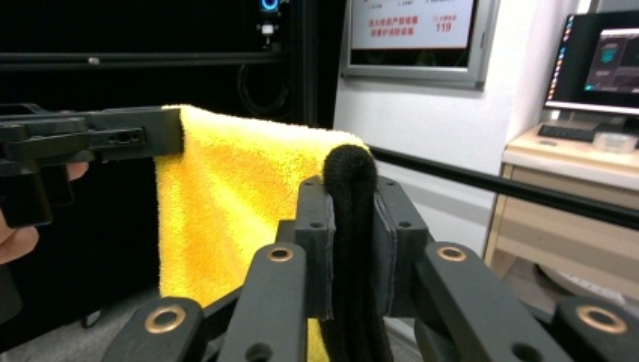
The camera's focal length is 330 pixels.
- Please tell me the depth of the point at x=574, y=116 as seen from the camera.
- 1.338 meters
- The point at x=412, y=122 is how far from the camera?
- 1.327 meters
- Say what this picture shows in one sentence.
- A dark gripper holds a piece of black fabric in front of a yellow cloth, which another dark gripper on the left is also touching or holding.
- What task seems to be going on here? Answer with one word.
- Hanging
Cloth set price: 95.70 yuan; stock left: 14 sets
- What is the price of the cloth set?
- 95.70 yuan
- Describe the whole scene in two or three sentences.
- In the foreground, a dark gripper pinches some black fabric, with a bright yellow cloth behind it and another dark gripper at the left with part of a hand visible. A dark bar runs across the scene behind them. In the background are a framed sign with red writing on a white wall, and a desk with a monitor and keyboard on the right.
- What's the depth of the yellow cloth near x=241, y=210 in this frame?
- 0.166 meters
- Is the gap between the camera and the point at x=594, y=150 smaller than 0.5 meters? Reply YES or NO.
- NO
